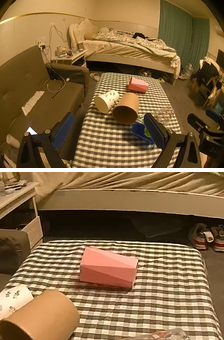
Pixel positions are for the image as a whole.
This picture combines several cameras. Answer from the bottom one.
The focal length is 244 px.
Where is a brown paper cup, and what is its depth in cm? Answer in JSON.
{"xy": [40, 322], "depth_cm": 28.7}
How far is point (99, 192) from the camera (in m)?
1.396
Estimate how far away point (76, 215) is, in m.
1.825
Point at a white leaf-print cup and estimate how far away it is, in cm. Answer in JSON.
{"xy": [3, 306], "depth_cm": 32.4}
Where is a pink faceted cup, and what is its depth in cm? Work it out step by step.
Location: (109, 267)
Opposite edges: (79, 264), (136, 273)
Size in pixels = √((136 - 79)² + (273 - 264)²) = 58 px
Physical size ≈ 10.0 cm
Distance from the camera = focal length · physical size / size in pixels = 244 · 10.0 / 58 = 42.1 cm
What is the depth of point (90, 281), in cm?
43.9
